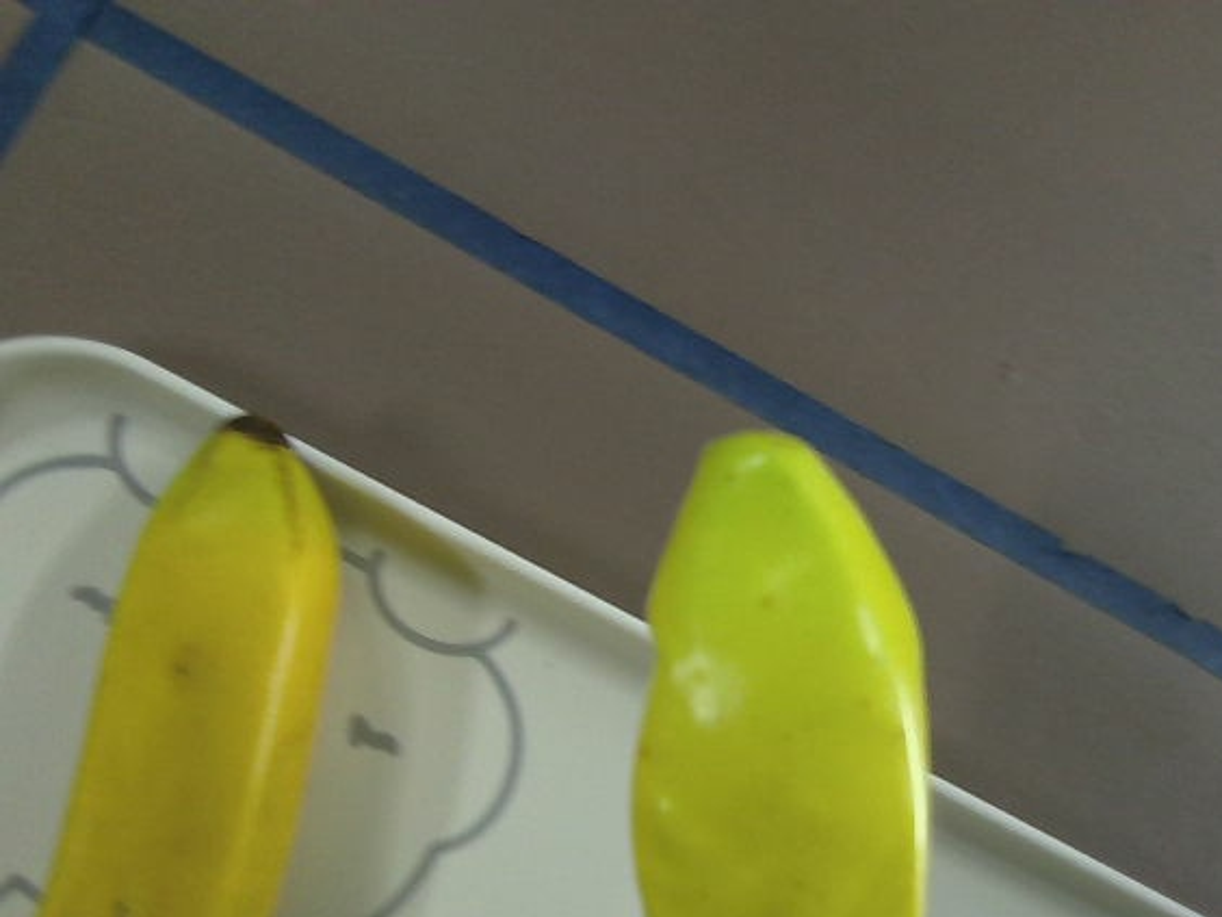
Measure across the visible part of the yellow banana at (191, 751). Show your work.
Real size ≈ 3.4 cm
Edge pixels: (90, 722), (304, 784)
Apparent size = √((304 - 90)² + (784 - 722)²) = 223 px
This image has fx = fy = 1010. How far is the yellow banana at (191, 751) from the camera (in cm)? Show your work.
Distance = focal length × real size / apparent size = 1010 × 3.4 / 223 = 15.4 cm
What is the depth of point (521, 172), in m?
0.214
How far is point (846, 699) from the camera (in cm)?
10.4
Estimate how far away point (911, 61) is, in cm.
22.9
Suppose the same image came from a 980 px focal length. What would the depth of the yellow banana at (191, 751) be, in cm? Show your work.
Distance = focal length × real size / apparent size = 980 × 3.4 / 223 = 14.9 cm
